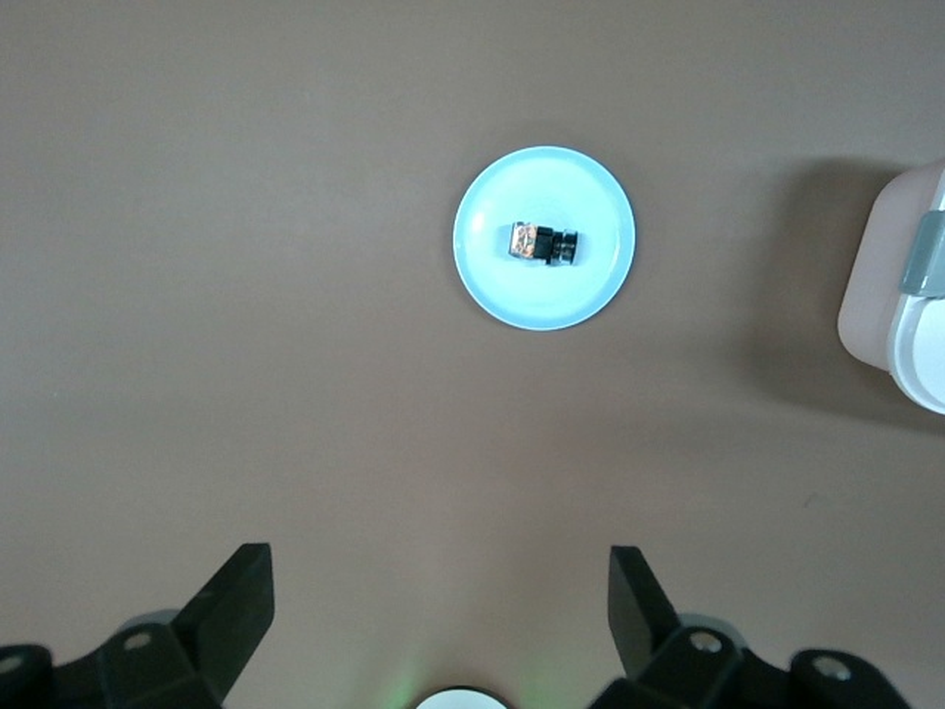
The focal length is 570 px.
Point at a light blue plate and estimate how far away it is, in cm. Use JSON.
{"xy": [511, 297], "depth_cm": 61.3}
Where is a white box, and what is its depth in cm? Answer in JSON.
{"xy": [895, 318], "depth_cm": 45.5}
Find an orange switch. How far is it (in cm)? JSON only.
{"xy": [544, 241], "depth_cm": 57.4}
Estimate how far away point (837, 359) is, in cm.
60.4
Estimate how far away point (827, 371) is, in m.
0.607
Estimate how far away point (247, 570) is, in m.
0.134
